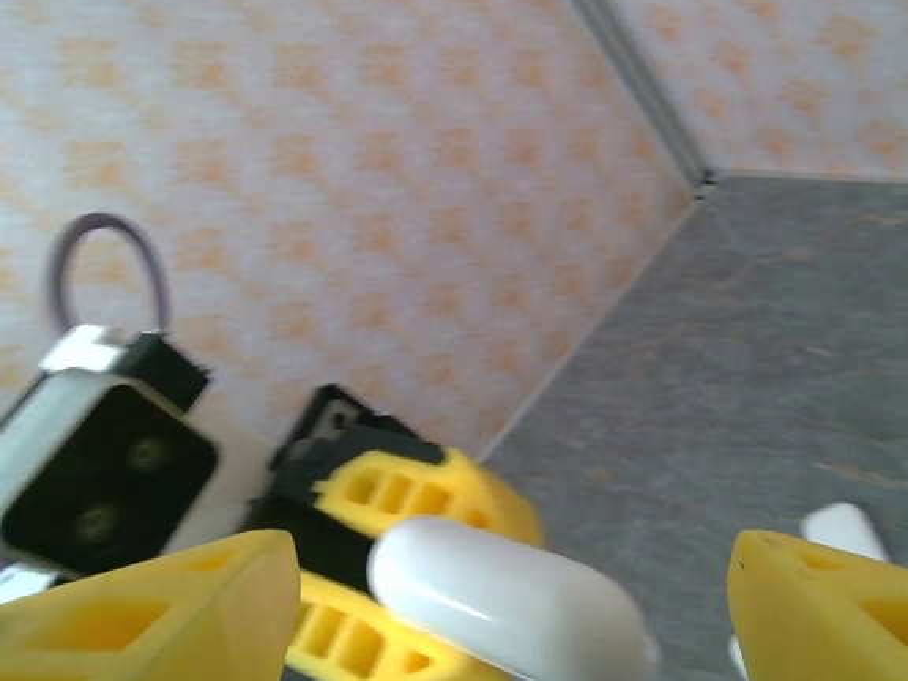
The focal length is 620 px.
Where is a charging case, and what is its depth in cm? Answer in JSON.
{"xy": [505, 591], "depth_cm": 11.6}
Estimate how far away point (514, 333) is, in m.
0.86
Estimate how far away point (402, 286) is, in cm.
77.3
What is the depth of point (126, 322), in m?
0.64
